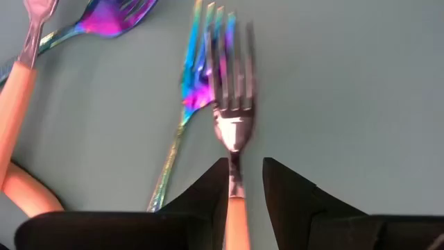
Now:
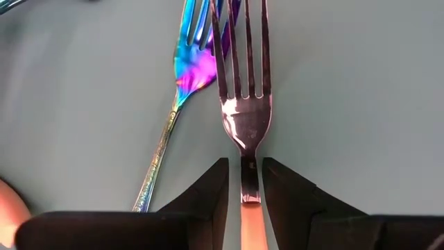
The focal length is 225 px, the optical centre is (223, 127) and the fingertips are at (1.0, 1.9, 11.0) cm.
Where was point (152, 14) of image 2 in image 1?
[161, 48]
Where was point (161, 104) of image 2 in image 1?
[171, 120]
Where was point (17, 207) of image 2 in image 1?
[54, 207]
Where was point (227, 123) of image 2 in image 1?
[218, 129]
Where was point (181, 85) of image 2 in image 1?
[186, 104]
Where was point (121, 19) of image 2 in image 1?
[136, 53]
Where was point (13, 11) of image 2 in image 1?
[52, 50]
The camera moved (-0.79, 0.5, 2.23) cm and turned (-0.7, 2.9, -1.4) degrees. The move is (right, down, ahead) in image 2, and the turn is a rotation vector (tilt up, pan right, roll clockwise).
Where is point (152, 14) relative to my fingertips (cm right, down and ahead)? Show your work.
In image 1: (161, 48)
Lens distortion: small
Without the rotation = (161, 48) rotated by (0.7, -2.9, 1.4) degrees = (150, 42)
Parallax in y = 42 - 14 = 28 px
Pixels from centre = 42 - 127 = -85 px
Depth = (focal length * move down - pixels from centre * move ahead) / parallax = (225 * 0.5 - (-85) * 2.23) / 28 = (112.5 - (-189.55)) / 28 = 302.05 / 28 = 10.8 cm
Right of the camera = (x - centre x) * depth / focal length = (152 - 223) * 10.8 / 225 = -3.4 cm
Down from the camera = (y - centre y) * depth / focal length = (14 - 127) * 10.8 / 225 = -5.4 cm
From the fingertips = (right, down, depth) - fingertips = (-3.4, -5.4, 10.8) - (1.0, 1.9, 11.0) = (-4.4, -7.3, -0.2) cm
Between the fingers? no
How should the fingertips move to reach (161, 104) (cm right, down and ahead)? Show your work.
In image 1: (171, 120)
Lens distortion: small
Without the rotation = (171, 120) rotated by (0.7, -2.9, 1.4) degrees = (159, 116)
Parallax in y = 116 - 104 = 12 px
Pixels from centre = 116 - 127 = -11 px
Depth = (focal length * move down - pixels from centre * move ahead) / parallax = (225 * 0.5 - (-11) * 2.23) / 12 = (112.5 - (-24.53)) / 12 = 137.03 / 12 = 11.4 cm
Right of the camera = (x - centre x) * depth / focal length = (161 - 223) * 11.4 / 225 = -3.1 cm
Down from the camera = (y - centre y) * depth / focal length = (104 - 127) * 11.4 / 225 = -1.2 cm
From the fingertips = (right, down, depth) - fingertips = (-3.1, -1.2, 11.4) - (1.0, 1.9, 11.0) = (-4.1, -3.1, 0.4) cm
Between the fingers? no
